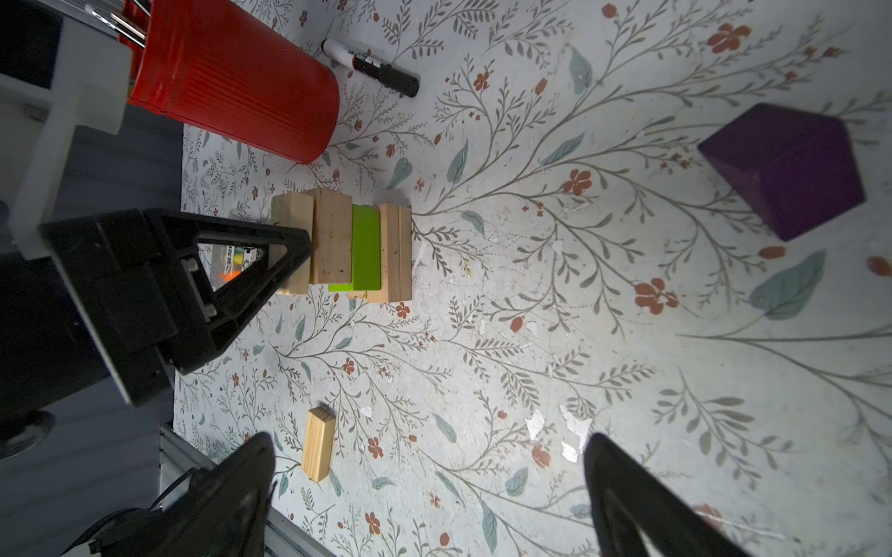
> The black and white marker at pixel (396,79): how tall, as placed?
about 1.6 centimeters
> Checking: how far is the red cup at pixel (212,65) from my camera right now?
about 24.5 centimeters
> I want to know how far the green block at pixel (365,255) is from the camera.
about 23.9 centimeters
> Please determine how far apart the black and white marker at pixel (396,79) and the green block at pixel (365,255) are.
about 14.9 centimeters
